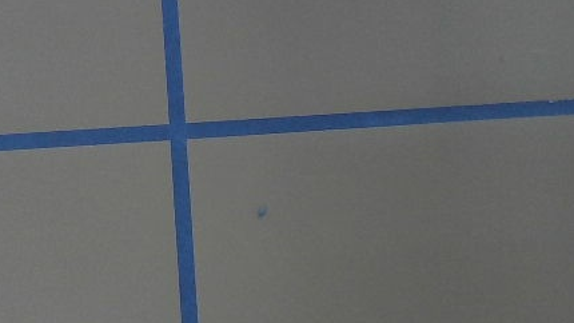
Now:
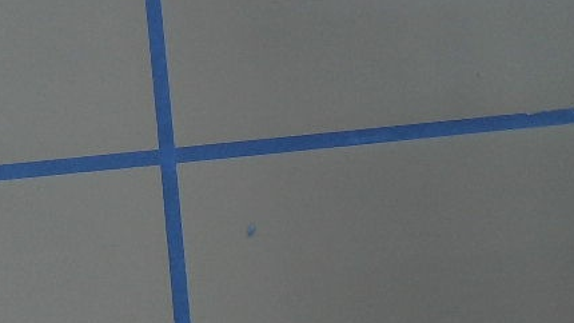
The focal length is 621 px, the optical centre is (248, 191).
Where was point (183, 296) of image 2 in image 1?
[190, 277]
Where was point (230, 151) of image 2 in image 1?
[243, 129]
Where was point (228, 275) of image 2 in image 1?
[237, 257]
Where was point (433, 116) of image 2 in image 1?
[453, 100]
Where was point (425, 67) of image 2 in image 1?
[447, 49]
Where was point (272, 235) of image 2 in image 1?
[284, 217]
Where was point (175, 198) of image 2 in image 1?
[185, 175]
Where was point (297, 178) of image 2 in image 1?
[311, 159]
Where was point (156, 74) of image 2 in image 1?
[169, 45]
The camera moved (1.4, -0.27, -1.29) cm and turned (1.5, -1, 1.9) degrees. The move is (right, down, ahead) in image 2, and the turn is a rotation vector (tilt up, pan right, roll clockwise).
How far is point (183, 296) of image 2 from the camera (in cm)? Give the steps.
Same point in image 1: (190, 277)
Lens distortion: small
Without the rotation = (190, 277) rotated by (-1.5, 1, -1.9) degrees = (204, 295)
Disparity in x = 204 - 183 = 21 px
Pixels from centre = 204 - 248 = -44 px
Depth = (focal length · move right - pixels from centre · move ahead) / disparity = (621 · 1.4 - (-44) · (-1.29)) / 21 = (869.4 - 56.76) / 21 = 812.64 / 21 = 38.7 cm
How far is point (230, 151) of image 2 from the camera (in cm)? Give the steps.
Same point in image 1: (243, 129)
Lens distortion: small
Without the rotation = (243, 129) rotated by (-1.5, 1, -1.9) degrees = (252, 145)
Disparity in x = 252 - 230 = 22 px
Pixels from centre = 252 - 248 = 4 px
Depth = (focal length · move right - pixels from centre · move ahead) / disparity = (621 · 1.4 - 4 · (-1.29)) / 22 = (869.4 - (-5.16)) / 22 = 874.56 / 22 = 39.8 cm
